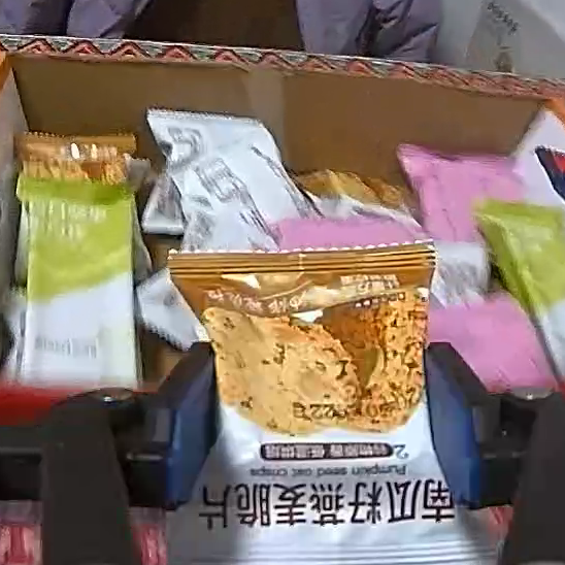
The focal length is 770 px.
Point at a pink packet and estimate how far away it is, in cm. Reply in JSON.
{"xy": [447, 185], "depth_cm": 43.4}
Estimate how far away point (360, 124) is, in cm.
43.9
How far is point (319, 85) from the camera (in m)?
0.423
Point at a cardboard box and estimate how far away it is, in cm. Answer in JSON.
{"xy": [328, 120], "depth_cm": 43.4}
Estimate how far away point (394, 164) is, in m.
0.455
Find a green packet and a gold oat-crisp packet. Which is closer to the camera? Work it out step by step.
Green packet: pixel (81, 226), depth ≈ 31.7 cm
Gold oat-crisp packet: pixel (317, 338), depth ≈ 13.8 cm
Compare the depths: 13.8 < 31.7
Closer: gold oat-crisp packet
